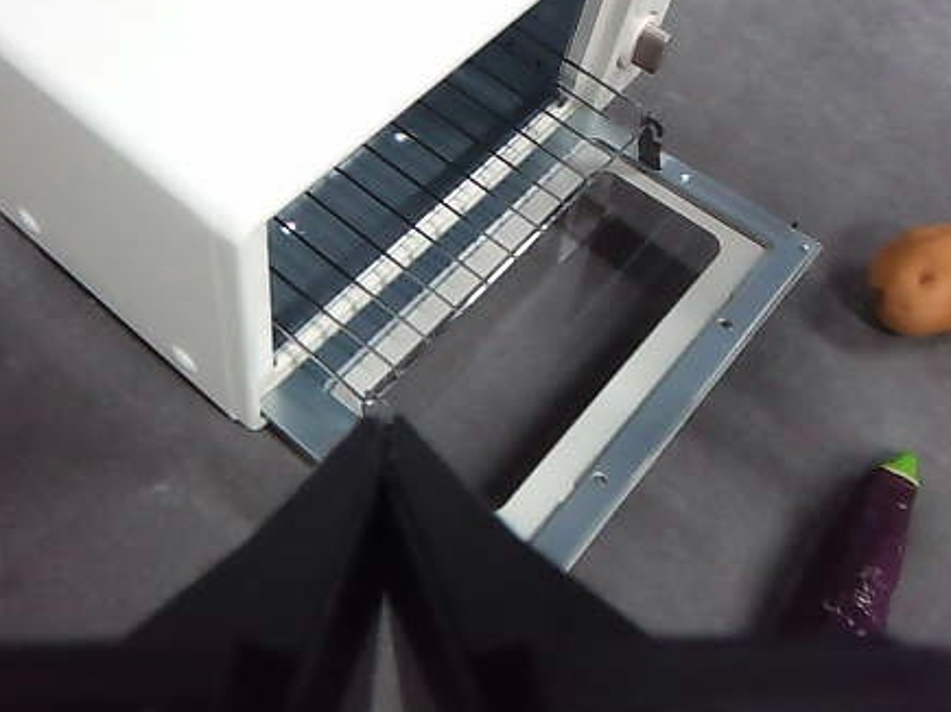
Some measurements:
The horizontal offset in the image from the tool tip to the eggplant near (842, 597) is 22.1 cm to the right.
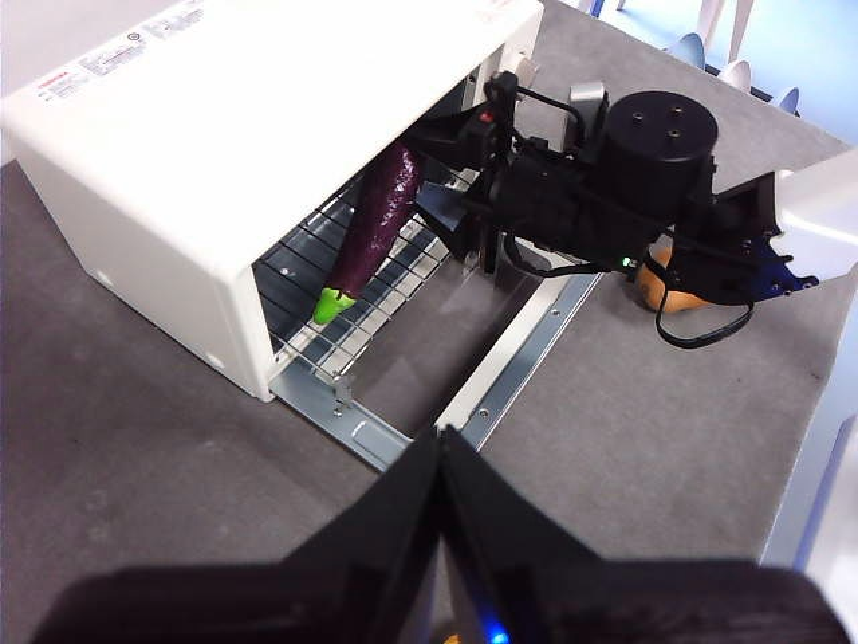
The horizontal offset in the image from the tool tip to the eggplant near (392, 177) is 3.7 cm to the left.
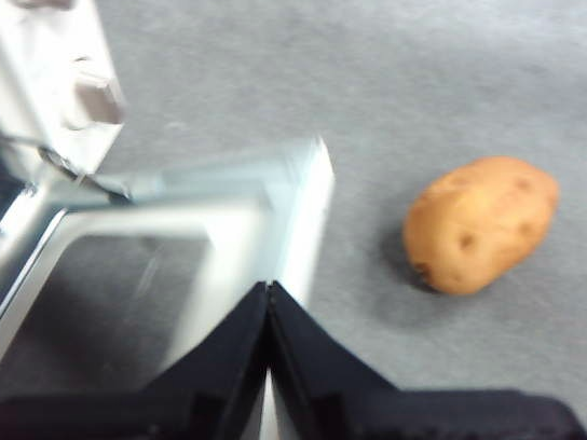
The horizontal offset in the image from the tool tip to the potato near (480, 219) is 10.8 cm to the right.
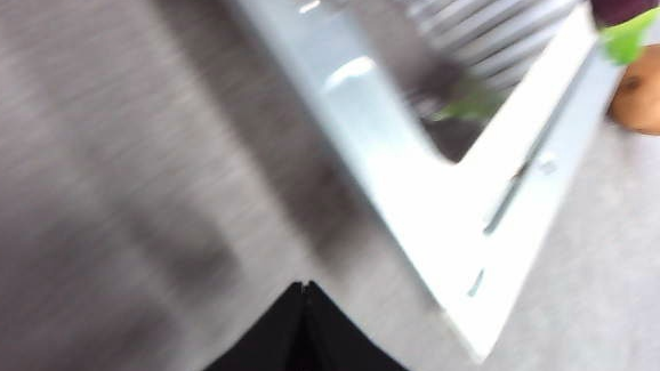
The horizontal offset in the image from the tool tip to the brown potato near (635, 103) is 22.6 cm to the right.
